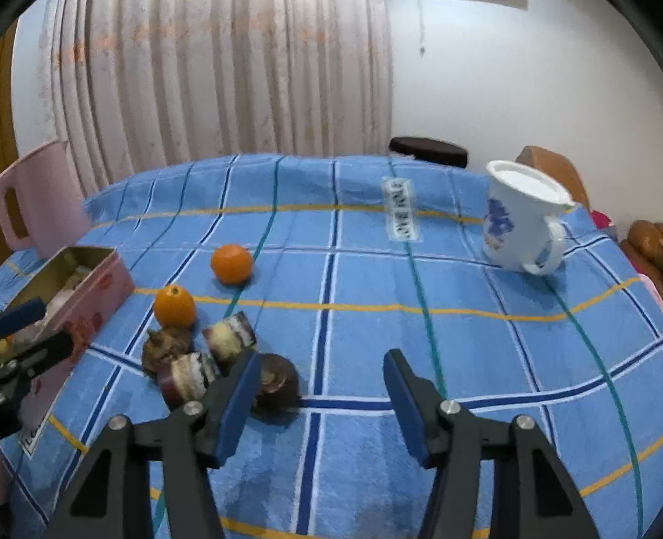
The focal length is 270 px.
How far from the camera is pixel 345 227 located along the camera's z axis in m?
0.302

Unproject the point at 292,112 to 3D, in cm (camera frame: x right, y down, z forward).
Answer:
(-21.8, -93.3, 139.6)

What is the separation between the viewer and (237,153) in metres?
1.269

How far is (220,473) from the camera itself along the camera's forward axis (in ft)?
0.334

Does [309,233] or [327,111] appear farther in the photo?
[327,111]

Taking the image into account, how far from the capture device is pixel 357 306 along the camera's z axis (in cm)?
20.4

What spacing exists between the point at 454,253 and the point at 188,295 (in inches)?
10.04

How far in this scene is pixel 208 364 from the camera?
0.132m

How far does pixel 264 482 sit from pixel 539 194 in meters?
0.304

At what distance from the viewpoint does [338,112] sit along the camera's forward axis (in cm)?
176.8

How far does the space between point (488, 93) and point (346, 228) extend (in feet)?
7.749

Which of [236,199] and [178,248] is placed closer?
[178,248]

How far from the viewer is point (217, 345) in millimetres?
141

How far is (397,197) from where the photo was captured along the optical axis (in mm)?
313

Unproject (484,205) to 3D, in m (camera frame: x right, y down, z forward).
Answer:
(0.199, -0.085, 0.305)

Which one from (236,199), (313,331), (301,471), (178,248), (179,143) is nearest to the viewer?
(301,471)

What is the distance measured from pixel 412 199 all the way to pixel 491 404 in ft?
0.808

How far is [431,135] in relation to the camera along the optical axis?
7.066ft

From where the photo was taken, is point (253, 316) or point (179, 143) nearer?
point (253, 316)

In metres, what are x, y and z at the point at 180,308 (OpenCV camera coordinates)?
(-0.107, 0.027, 0.169)

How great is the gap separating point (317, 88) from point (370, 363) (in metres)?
1.800

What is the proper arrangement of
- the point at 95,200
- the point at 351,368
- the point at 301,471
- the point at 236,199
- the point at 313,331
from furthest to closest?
the point at 95,200
the point at 236,199
the point at 313,331
the point at 351,368
the point at 301,471

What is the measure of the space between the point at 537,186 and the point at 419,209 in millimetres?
147
